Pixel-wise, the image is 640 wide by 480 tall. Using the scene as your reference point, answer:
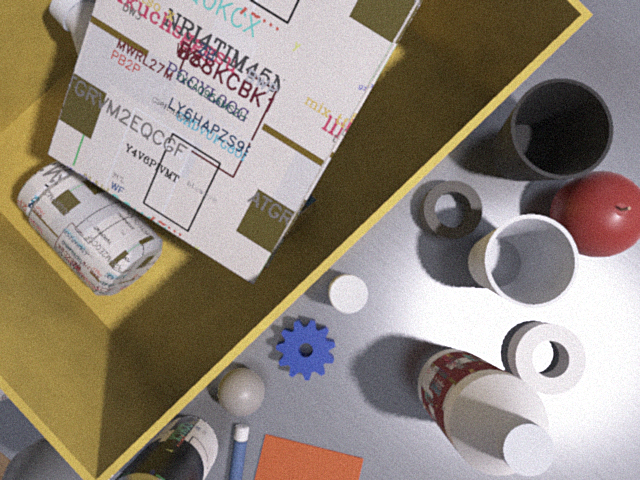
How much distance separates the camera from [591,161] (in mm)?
396

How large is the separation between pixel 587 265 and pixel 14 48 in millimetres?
520

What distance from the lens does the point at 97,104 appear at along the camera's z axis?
1.061 ft

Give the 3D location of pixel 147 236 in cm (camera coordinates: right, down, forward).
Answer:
(-14.0, -0.3, 41.1)

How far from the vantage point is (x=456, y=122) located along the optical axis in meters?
0.468

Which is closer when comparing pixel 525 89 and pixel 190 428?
pixel 190 428

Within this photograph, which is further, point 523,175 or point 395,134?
point 395,134

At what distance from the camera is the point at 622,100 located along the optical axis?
0.473m

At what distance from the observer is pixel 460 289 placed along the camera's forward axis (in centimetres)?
46.2

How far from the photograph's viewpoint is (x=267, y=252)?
33.0 cm

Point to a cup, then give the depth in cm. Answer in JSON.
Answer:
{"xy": [526, 261], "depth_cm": 45.1}

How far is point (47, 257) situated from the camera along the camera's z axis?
0.459m

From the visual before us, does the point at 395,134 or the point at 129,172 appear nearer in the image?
the point at 129,172

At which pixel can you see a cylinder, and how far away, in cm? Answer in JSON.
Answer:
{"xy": [347, 293], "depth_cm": 41.5}

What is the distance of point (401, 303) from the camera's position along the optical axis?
46.1 cm

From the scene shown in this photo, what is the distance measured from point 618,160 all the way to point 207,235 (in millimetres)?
381

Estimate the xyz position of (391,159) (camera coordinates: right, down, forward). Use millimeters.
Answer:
(66, -74, 466)

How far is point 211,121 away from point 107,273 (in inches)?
6.33

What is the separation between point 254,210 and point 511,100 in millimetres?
288
